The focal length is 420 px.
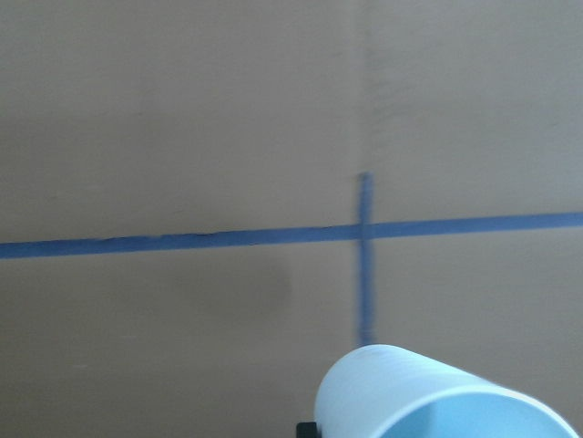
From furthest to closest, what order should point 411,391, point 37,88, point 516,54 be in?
point 516,54 → point 37,88 → point 411,391

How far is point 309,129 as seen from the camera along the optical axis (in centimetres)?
27.2

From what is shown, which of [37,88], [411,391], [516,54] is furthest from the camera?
[516,54]

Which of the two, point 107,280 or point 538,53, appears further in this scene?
point 538,53

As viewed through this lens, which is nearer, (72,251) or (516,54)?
(72,251)

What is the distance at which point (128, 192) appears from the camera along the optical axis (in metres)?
0.264

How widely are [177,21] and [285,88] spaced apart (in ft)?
0.260

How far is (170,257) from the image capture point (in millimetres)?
265

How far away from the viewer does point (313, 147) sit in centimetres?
27.1

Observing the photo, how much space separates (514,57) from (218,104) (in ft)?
0.652

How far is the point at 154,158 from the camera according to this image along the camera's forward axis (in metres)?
0.265

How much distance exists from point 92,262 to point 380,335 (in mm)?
186

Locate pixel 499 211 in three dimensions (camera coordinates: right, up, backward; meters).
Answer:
(0.137, 0.007, -0.280)

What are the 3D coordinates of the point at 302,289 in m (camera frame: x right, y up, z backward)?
(0.007, -0.043, -0.269)

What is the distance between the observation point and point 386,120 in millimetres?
275

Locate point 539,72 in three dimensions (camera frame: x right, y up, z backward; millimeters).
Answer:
(166, 100, -283)

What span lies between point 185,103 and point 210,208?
68mm

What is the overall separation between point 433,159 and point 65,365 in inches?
10.44

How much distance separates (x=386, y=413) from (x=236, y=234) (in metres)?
0.148

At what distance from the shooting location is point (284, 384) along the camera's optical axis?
0.875 ft

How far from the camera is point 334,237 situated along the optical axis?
271 mm

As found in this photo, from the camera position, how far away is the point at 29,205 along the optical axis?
0.259 meters
